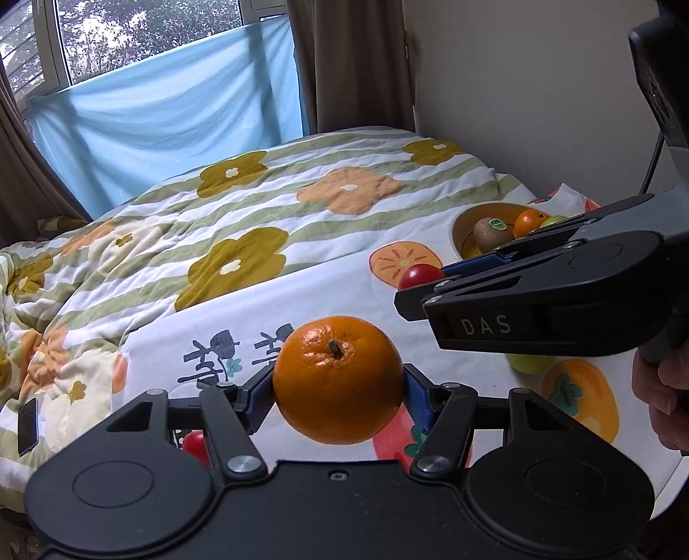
[request] the spot at [218, 136] vs the spot at [308, 183], which is further away
(A) the spot at [308, 183]
(B) the spot at [218, 136]
[reply] B
[request] Checking: how far is the spot at [192, 350] from the spot at [291, 151]?
(A) 0.973 meters
(B) 1.787 meters
[reply] A
[request] I need to know if the spot at [131, 533] is closer than 0.017 meters to the camera.
(A) No
(B) Yes
[reply] A
[request] Relative to the camera, is the spot at [418, 76] farther off than the spot at [192, 350]?
(A) No
(B) Yes
[reply] B
[request] What distance is the spot at [291, 151] from the camera at?
(A) 0.503 meters
(B) 1.078 meters
[reply] B
[request] Measure how far the spot at [131, 533] and the spot at [74, 412] are from each other.
(A) 0.196 meters
(B) 1.207 meters
(C) 0.658 meters
(D) 0.359 meters
[reply] C
[request] Estimate the camera's range to the spot at [74, 412].
(A) 0.440 meters
(B) 0.295 meters
[reply] A
